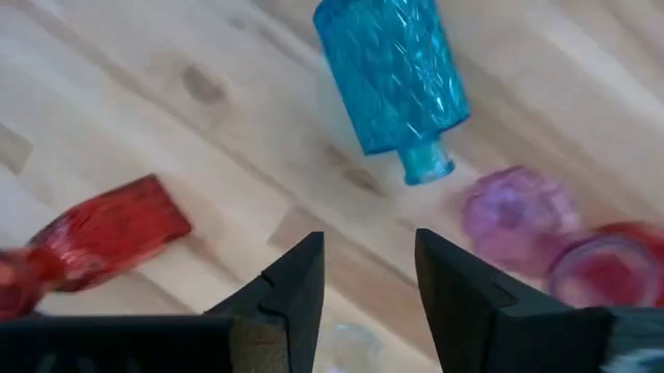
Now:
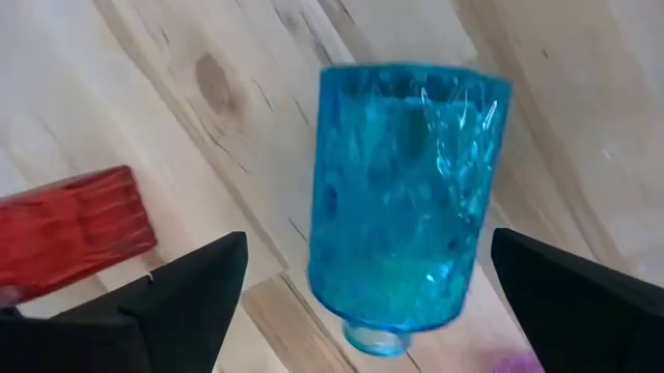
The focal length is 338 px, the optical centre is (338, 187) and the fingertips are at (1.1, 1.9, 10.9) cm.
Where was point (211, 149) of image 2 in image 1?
[212, 134]
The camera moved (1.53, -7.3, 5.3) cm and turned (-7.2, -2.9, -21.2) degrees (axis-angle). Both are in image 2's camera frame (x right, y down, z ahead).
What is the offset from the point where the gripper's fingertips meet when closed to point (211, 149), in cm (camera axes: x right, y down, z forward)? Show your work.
In image 1: (212, 134)
Lens distortion: small
Corrected for the turn = (212, 134) rotated by (7.2, 2.9, 21.2) degrees = (263, 51)
Disparity in y = 51 - 149 = -98 px
Pixels from centre = 51 - 187 = -136 px
Depth = (focal length · move down - pixels from centre · move ahead) / disparity = (338 · (-7.3) - (-136) · 5.3) / (-98) = (-2467.4 - (-720.8)) / (-98) = -1746.6 / (-98) = 17.8 cm
Right of the camera = (x - centre x) · depth / focal length = (211 - 338) · 17.8 / 338 = -6.7 cm
Down from the camera = (y - centre y) · depth / focal length = (149 - 187) · 17.8 / 338 = -2.0 cm
Offset = (right, down, depth) - fingertips = (-6.7, -2.0, 17.8) - (1.1, 1.9, 10.9) = (-7.8, -3.9, 6.9) cm
Is that point where the fingertips would close? no
